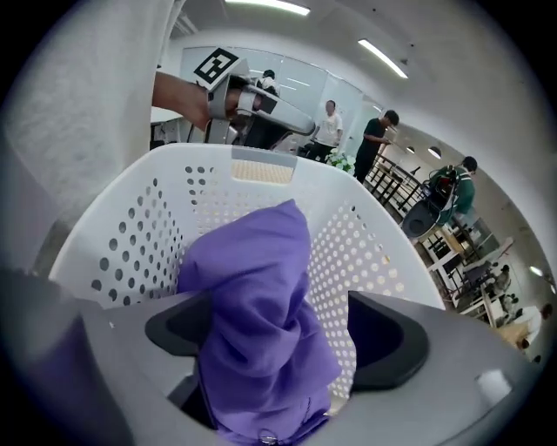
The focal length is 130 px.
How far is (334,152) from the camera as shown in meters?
0.62

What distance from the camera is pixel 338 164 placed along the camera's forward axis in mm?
583

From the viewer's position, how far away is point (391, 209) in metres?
2.76
